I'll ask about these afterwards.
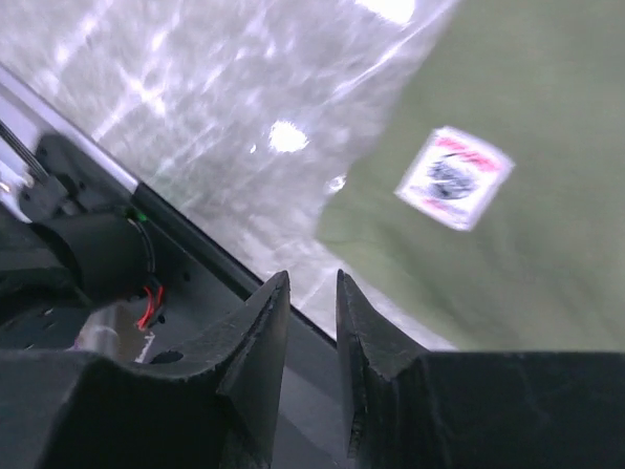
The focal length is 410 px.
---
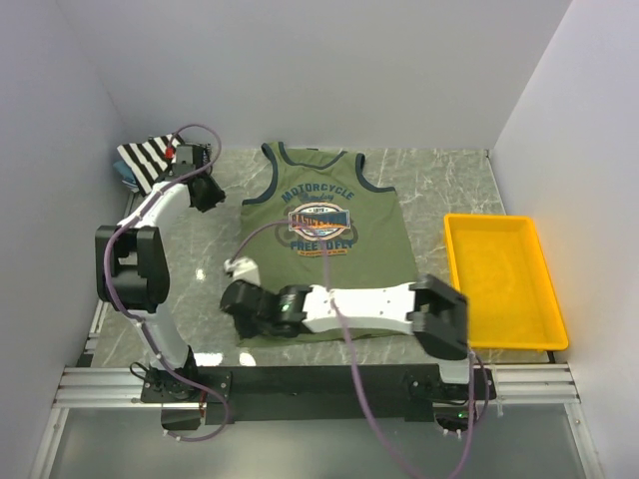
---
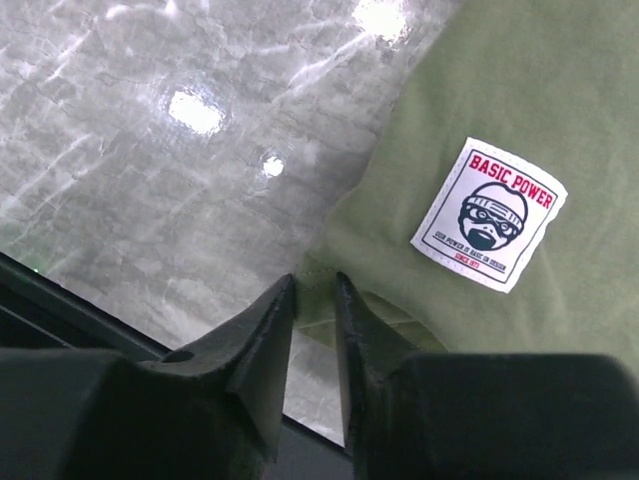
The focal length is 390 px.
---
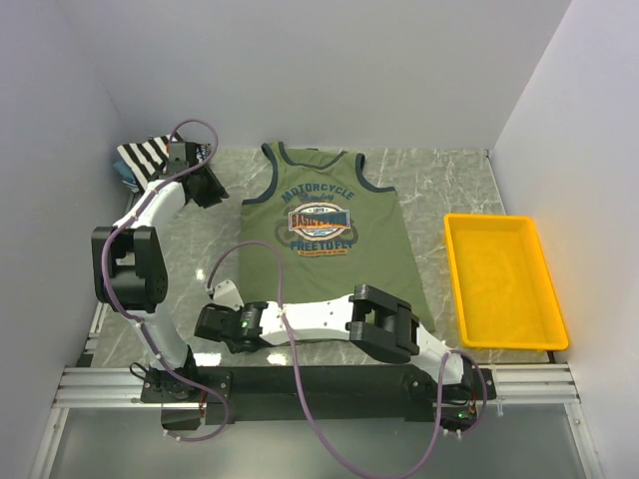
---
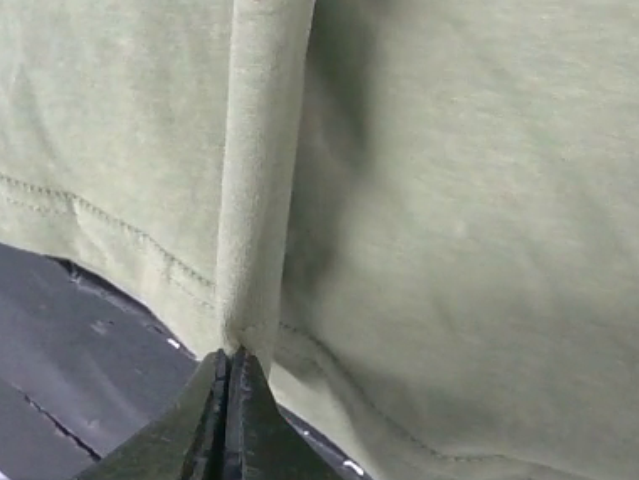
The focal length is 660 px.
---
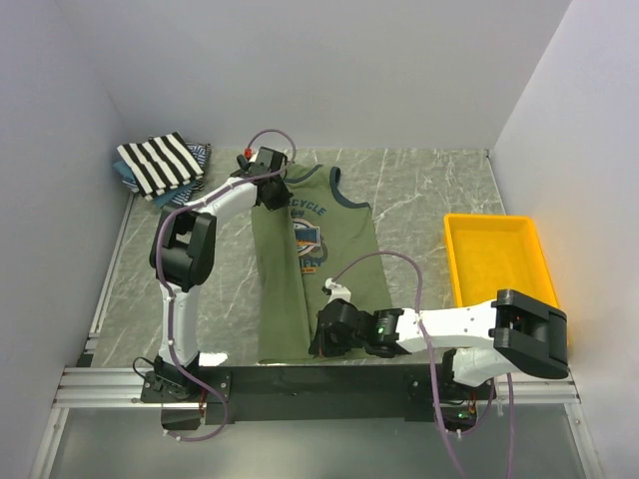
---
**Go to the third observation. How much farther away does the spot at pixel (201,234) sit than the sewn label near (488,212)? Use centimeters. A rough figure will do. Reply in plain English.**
The spot at pixel (201,234) sits 2 centimeters further back.

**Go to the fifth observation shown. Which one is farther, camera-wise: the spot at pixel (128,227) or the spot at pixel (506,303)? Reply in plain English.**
The spot at pixel (128,227) lies farther out.

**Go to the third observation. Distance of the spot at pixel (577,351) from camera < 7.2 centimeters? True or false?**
False

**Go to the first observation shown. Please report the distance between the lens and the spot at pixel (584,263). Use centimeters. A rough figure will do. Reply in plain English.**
It's 20 centimeters away.

